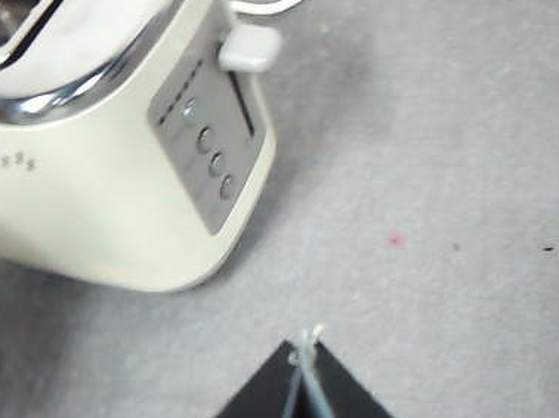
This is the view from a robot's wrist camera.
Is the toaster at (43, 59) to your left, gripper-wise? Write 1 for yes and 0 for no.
1
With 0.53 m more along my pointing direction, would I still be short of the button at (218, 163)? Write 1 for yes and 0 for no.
0
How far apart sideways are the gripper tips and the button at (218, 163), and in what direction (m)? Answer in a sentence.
With respect to the gripper tips, the lateral displacement of the button at (218, 163) is 0.050 m left.
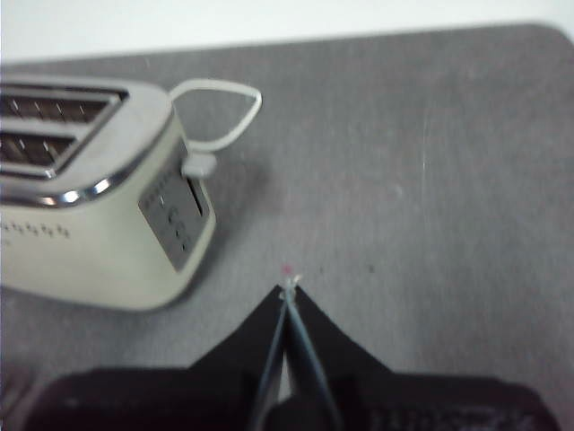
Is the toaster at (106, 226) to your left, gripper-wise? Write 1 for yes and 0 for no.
1
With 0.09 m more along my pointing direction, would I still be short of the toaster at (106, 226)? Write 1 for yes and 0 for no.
1
